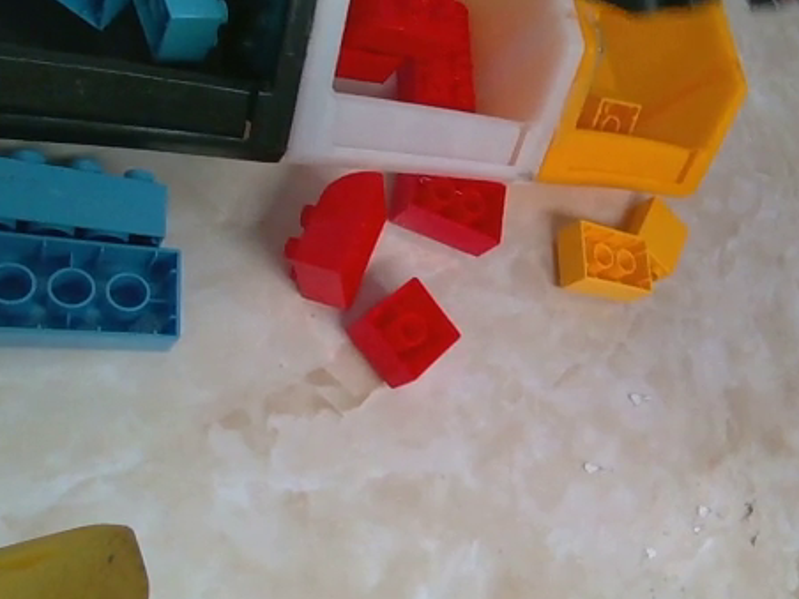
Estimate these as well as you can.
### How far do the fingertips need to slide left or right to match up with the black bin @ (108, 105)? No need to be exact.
123 millimeters to the left

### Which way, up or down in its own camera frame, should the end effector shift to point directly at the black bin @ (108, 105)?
Up

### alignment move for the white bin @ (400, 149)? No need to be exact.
37 millimeters to the left / 7 millimeters up

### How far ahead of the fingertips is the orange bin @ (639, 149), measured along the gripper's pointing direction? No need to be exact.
294 millimeters

